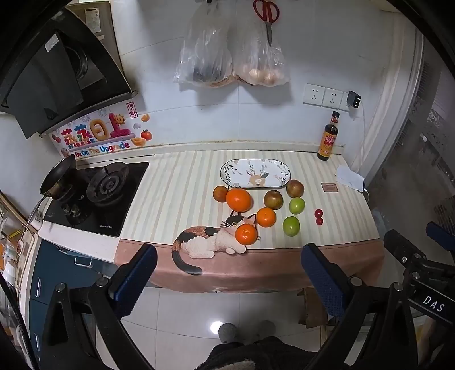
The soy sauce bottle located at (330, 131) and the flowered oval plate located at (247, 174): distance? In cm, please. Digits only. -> 41.0
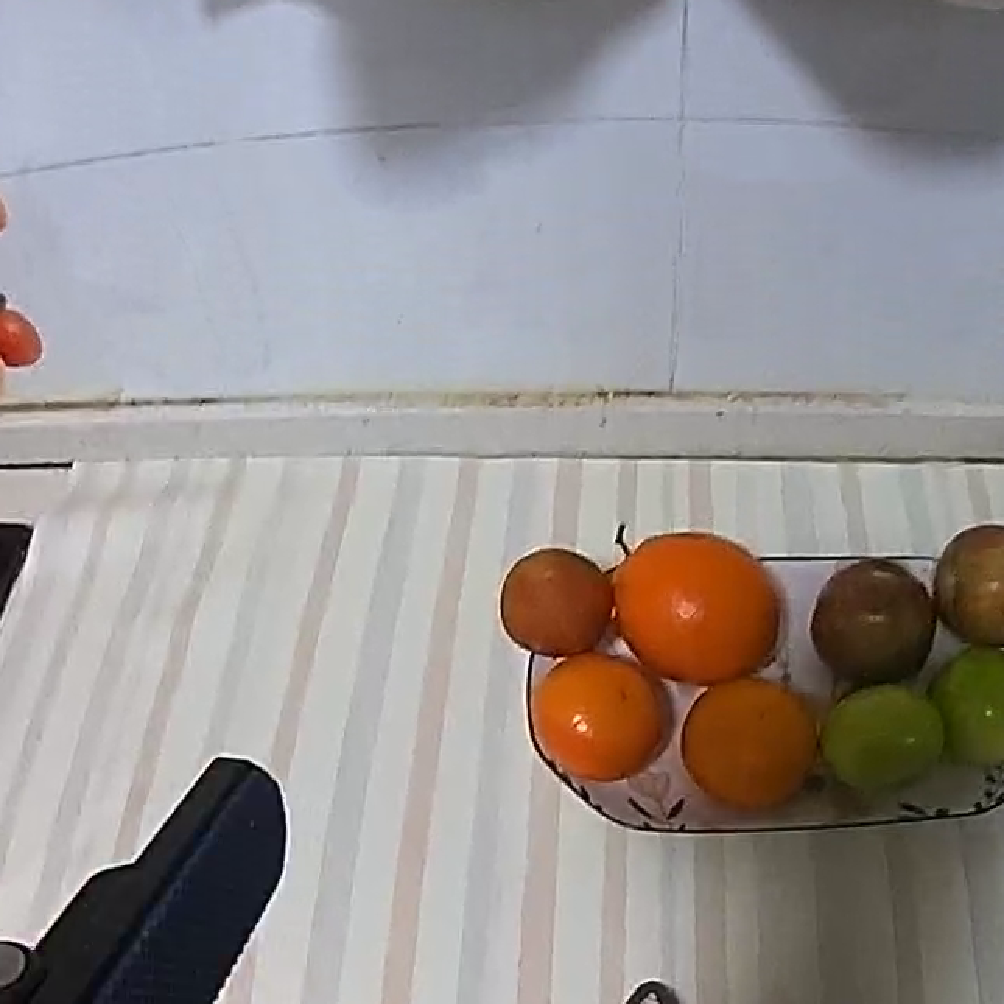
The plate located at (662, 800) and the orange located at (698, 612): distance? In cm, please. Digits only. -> 9.3
